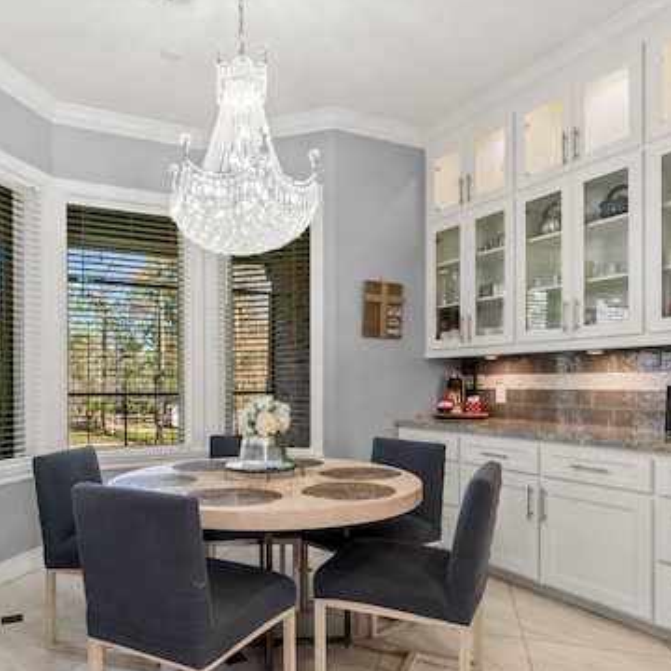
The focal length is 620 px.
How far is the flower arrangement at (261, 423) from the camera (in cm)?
263.5
